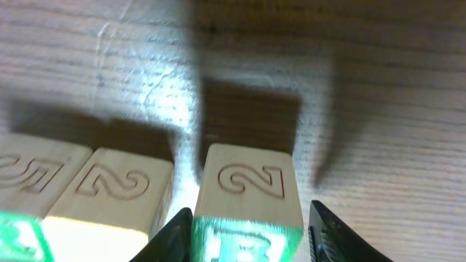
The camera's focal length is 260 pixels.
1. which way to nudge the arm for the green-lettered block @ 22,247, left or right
In this image, the green-lettered block @ 22,247 sits on the gripper's left.
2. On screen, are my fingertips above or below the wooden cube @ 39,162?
The fingertips appear below the wooden cube @ 39,162 in the frame.
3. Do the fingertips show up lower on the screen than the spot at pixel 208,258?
No.
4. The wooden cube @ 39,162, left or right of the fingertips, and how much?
The side-to-side move that centers the gripper on the wooden cube @ 39,162 is 70 millimetres left.
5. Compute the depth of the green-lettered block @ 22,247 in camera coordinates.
The green-lettered block @ 22,247 lies at roughly 79 millimetres from the camera.
